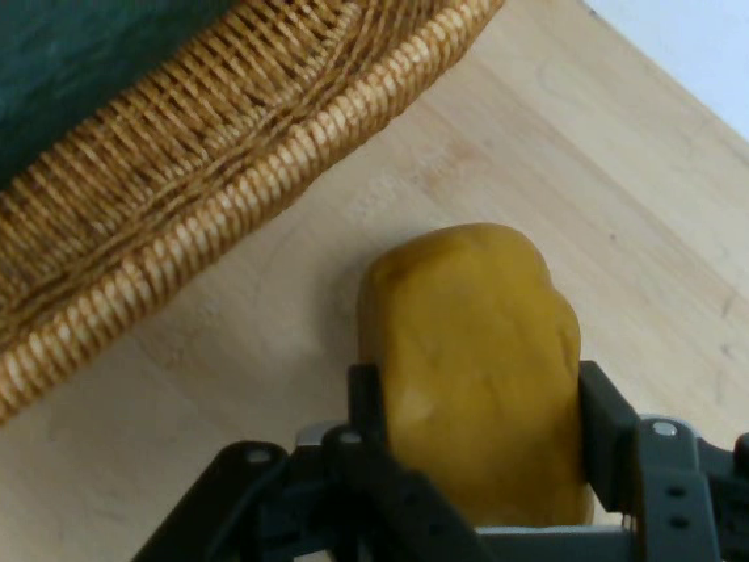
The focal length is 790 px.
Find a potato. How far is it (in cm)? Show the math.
Location: (476, 355)
Opposite edges: (381, 386), (577, 370)
Span in pixels = sqrt((577 - 381)**2 + (386 - 370)**2) = 197 px
Real span ~ 4.4 cm
Depth = focal length * real span / span in pixels = 790 * 4.4 / 197 = 17.6 cm
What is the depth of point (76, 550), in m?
0.22
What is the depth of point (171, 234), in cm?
16.0
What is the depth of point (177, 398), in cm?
22.9
